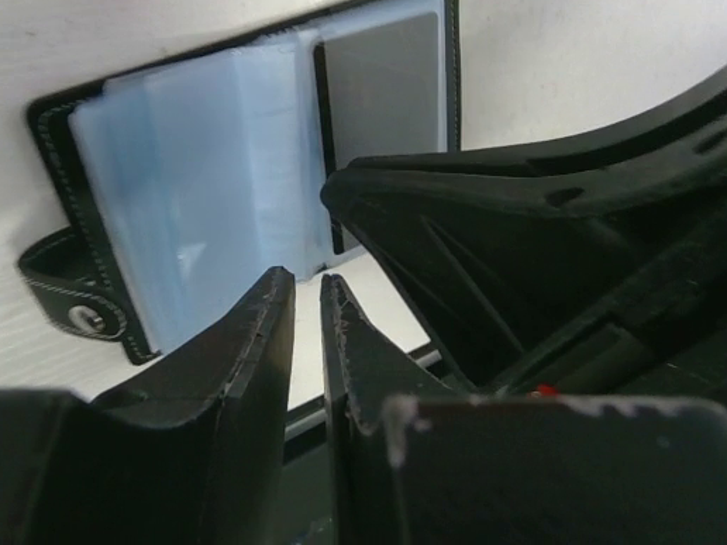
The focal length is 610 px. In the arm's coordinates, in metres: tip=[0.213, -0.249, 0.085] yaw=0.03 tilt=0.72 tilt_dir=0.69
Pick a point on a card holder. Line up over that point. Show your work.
Card holder: pixel (195, 144)
Going straight down, the gripper lands at: (196, 189)
Offset right in the picture ≈ 0.001 m
Offset up in the picture ≈ 0.016 m
Picture right, in the arm's axes = (cos(yaw), sin(yaw)) = (cos(0.03), sin(0.03)) = (1.000, 0.030)
Picture up, in the arm's axes = (-sin(yaw), cos(yaw)) = (-0.030, 1.000)
Move = offset right · picture right + offset up · picture up = 0.001 · (1.000, 0.030) + 0.016 · (-0.030, 1.000) = (0.001, 0.016) m
New position = tip + move = (0.213, -0.249) + (0.001, 0.016) = (0.214, -0.233) m
Distance to move = √(0.001² + 0.016²) = 0.016 m
Lined up before the move (within 0.02 m)? 0.016 < 0.02, so yes
